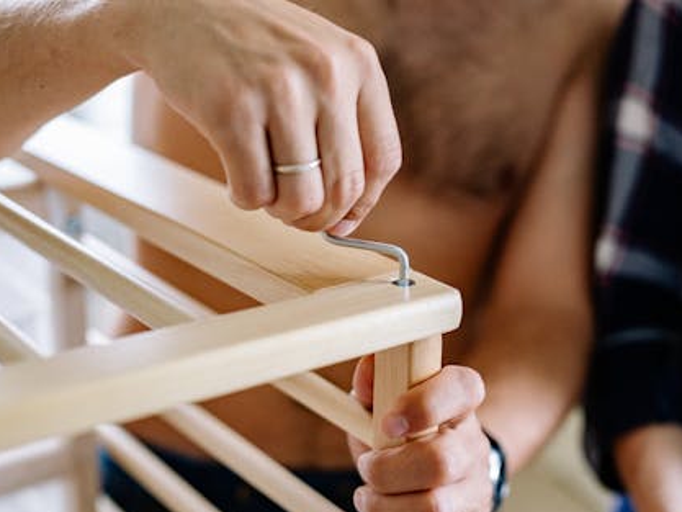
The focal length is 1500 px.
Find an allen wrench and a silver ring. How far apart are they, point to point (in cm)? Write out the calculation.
Allen wrench: at (378, 249), depth ≈ 69.1 cm
Silver ring: at (298, 167), depth ≈ 64.1 cm
Offset in the image plane ≈ 4.8 cm
Depth offset = 69.1 - 64.1 = 5.0 cm
Total distance = √(offset in the image plane² + depth offset²) = √(4.8² + 5.0²) = 6.9 cm
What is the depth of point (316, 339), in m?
0.615
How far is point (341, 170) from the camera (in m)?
0.652
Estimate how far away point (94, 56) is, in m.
0.688
